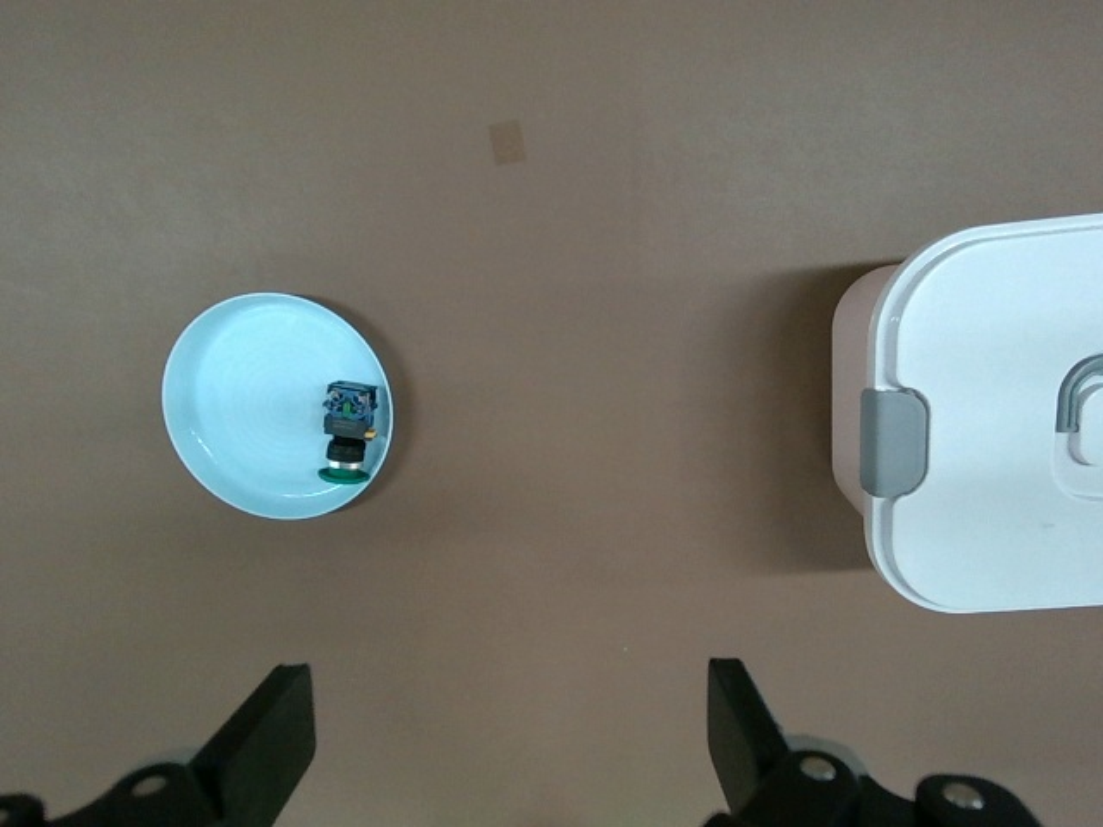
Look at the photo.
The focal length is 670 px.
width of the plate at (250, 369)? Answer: Roughly 18.4 cm
